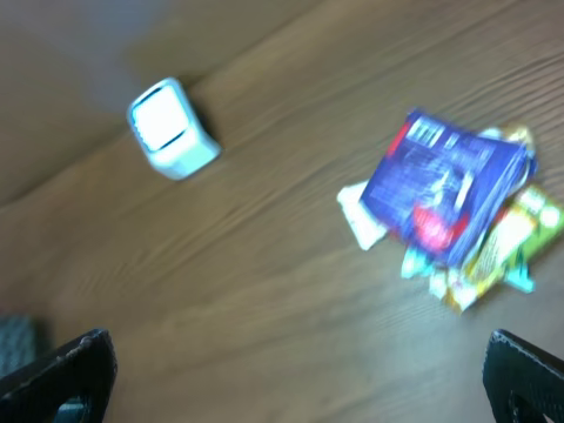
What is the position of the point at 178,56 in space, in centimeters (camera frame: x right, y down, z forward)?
(-17.0, -25.4, 63.1)

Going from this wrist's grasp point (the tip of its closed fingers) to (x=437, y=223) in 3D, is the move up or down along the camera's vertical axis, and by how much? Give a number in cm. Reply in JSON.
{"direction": "up", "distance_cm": 2.3}

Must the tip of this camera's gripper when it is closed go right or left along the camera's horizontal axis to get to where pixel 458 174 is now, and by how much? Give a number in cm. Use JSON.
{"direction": "right", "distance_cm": 15.5}

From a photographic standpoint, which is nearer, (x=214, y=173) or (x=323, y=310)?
(x=323, y=310)

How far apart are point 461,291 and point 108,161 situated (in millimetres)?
667

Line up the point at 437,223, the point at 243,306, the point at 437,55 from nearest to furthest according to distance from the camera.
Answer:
the point at 437,223, the point at 437,55, the point at 243,306

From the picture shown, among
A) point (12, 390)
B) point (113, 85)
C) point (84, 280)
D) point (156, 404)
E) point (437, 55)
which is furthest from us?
point (84, 280)

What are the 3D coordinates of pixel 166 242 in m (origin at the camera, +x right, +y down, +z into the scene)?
(-0.189, 0.051, 0.632)

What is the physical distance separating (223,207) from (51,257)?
42.6cm

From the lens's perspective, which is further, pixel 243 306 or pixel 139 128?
pixel 139 128

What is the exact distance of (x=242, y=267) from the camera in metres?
0.551

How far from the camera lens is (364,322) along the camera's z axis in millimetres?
451

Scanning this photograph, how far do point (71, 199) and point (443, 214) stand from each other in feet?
2.378

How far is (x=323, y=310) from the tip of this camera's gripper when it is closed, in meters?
0.397

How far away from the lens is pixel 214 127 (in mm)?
634

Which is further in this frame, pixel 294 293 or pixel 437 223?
pixel 294 293

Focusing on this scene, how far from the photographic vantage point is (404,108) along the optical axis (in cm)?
48.2

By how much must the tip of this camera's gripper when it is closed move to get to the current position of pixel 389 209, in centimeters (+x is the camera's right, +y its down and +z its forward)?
(10.3, -3.6, 28.0)

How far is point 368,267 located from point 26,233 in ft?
2.468

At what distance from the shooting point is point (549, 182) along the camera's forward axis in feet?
1.272

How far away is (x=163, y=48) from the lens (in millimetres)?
610

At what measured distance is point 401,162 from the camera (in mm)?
376

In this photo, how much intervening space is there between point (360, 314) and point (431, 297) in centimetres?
8.6

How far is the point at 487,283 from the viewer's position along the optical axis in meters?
0.337

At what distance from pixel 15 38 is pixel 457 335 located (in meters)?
0.685

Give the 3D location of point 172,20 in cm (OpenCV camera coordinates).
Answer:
(-16.2, -28.3, 56.7)

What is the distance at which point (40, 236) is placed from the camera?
0.808 metres
